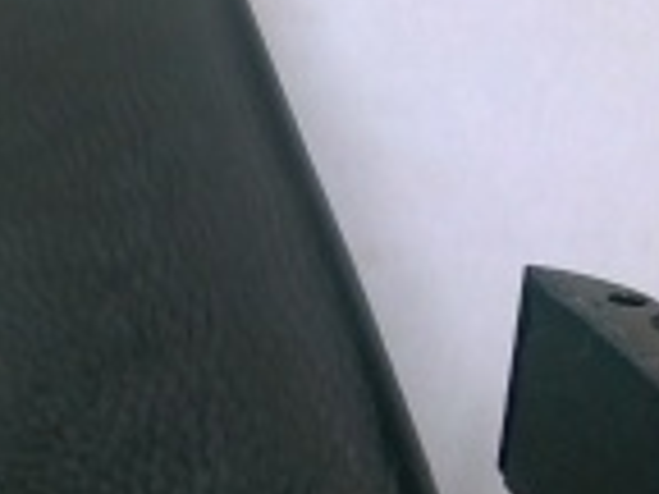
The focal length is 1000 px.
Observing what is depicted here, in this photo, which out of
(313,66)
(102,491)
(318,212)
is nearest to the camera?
(102,491)

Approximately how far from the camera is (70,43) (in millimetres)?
191

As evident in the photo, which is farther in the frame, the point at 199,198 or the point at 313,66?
the point at 313,66

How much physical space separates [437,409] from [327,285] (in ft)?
0.078

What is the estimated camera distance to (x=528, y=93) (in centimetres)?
18.2

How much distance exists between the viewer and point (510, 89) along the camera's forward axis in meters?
0.184

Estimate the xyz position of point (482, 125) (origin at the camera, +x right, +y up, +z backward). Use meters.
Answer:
(0.025, 0.020, -0.179)

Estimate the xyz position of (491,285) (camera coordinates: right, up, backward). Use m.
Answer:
(0.024, -0.006, -0.159)

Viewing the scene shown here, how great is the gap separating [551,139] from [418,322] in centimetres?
4.1

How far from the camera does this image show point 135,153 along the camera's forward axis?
17.0 centimetres

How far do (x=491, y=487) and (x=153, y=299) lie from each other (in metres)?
0.056

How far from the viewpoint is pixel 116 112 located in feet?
0.580

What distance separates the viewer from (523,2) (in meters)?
0.197

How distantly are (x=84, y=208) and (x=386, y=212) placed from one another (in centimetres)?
5.1

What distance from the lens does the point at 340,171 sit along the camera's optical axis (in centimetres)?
17.9

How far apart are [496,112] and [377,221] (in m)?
0.030

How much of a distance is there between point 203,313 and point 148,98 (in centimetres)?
5.0

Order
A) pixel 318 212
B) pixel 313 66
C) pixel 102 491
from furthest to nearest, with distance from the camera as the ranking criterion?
pixel 313 66 → pixel 318 212 → pixel 102 491

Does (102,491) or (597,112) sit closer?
(102,491)

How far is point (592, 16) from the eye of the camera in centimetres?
19.1

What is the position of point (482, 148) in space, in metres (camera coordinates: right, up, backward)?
(0.025, 0.016, -0.176)

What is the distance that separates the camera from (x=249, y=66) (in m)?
0.180
